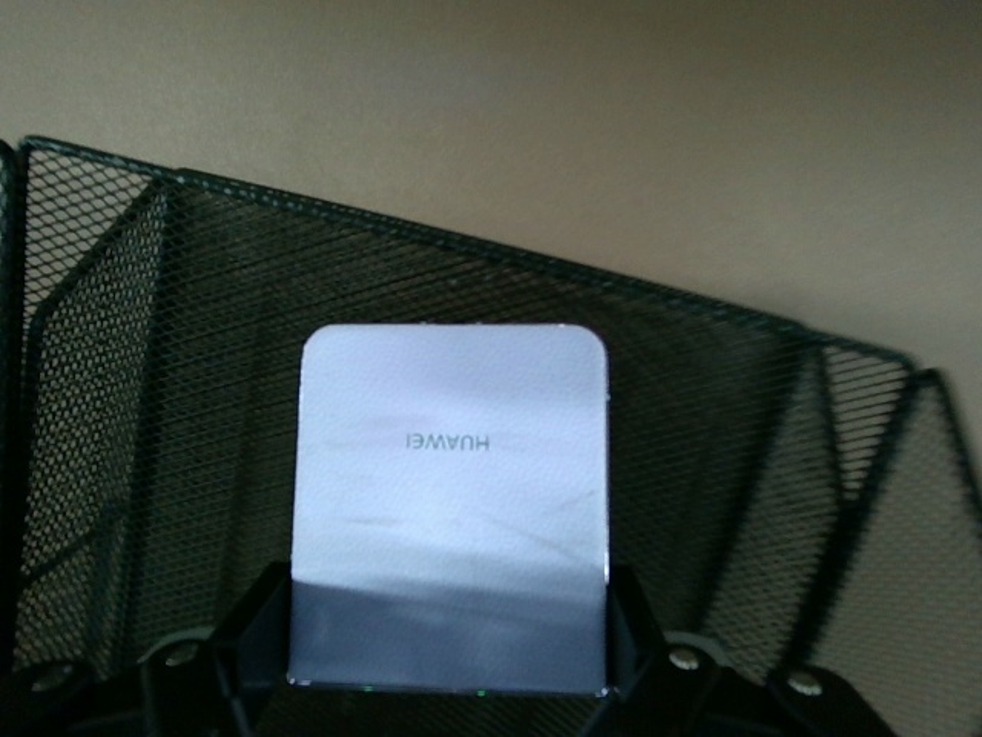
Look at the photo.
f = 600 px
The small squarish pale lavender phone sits 5.7 in from the camera.
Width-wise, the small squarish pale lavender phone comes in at 3.0 in.
